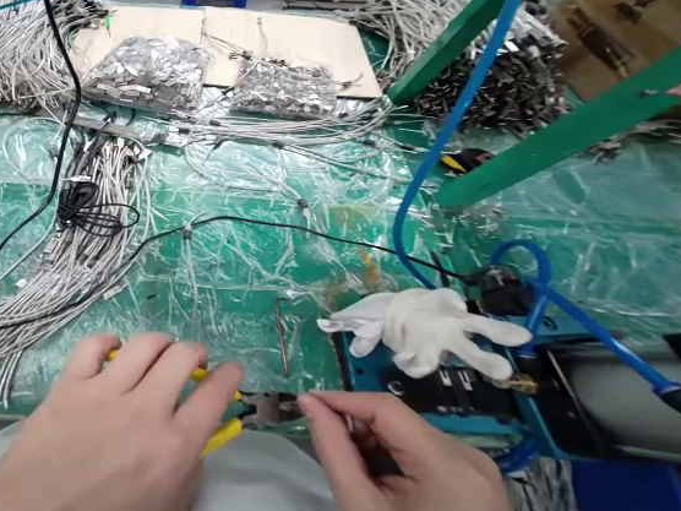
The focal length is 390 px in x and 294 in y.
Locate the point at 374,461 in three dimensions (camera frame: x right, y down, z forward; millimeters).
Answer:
(11, 146, 269)

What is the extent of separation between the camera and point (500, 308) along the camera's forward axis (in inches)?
18.34

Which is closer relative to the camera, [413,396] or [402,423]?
[402,423]

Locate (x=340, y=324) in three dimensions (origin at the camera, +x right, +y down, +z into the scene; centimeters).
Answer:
(-0.6, 10.1, 50.1)

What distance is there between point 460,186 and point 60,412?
2.322 ft

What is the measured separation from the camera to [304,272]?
0.617 meters

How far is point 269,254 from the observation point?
1.990ft

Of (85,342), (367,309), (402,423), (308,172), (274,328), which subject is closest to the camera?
(85,342)

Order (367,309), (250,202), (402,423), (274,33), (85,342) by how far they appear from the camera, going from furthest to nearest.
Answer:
(274,33) → (250,202) → (367,309) → (402,423) → (85,342)

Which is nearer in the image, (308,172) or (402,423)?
(402,423)

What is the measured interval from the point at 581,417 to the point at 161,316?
387mm

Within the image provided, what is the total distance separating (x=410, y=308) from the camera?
470mm

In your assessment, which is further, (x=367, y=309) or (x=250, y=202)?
(x=250, y=202)

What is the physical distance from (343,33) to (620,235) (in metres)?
0.769

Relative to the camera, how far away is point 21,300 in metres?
0.422

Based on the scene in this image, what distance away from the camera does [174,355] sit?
0.693 feet

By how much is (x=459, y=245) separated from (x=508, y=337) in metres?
0.380

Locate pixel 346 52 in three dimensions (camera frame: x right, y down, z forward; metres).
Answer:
(0.034, -0.619, 0.899)

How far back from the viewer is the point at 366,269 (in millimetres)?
662

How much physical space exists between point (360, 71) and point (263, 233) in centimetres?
59.8

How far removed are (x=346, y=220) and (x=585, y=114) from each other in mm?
317

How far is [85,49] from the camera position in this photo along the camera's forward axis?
63.1cm

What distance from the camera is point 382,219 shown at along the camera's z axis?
0.722 meters
